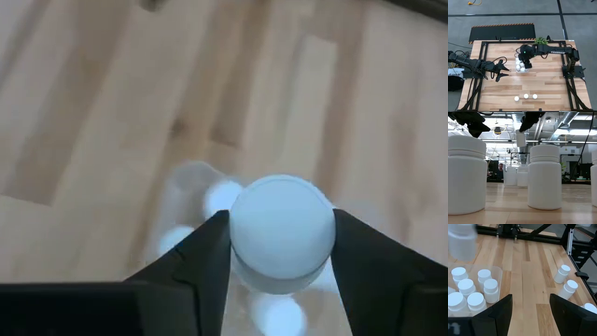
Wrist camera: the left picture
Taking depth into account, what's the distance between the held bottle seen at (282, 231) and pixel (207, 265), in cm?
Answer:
About 3.3cm.
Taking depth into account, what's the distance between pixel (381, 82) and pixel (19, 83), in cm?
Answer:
About 43.7cm.
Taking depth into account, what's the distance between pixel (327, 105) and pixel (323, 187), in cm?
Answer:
About 10.9cm.
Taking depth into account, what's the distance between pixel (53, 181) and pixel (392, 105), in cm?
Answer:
About 41.6cm.
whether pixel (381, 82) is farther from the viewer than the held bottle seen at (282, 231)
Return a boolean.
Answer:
true
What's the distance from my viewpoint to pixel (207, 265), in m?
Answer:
0.069m from the camera.
